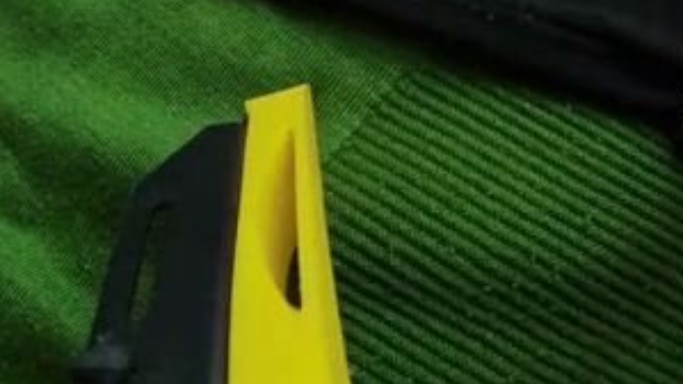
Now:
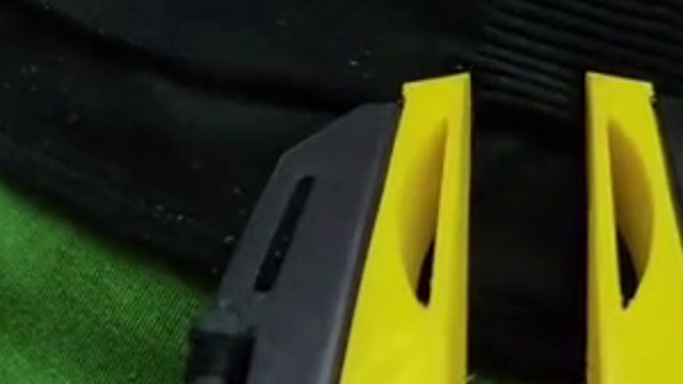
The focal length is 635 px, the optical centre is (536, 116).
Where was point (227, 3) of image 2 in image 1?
out of view
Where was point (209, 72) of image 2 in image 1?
out of view
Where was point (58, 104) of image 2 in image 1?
out of view
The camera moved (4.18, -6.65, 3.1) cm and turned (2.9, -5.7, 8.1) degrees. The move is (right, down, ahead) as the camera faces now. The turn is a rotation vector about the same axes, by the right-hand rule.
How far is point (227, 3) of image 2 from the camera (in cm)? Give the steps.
Match in image 1: out of view, so can't triangulate
Depth by eye ≈ 21.8 cm
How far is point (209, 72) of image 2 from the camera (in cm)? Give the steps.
Match in image 1: out of view, so can't triangulate
Depth by eye ≈ 20.6 cm
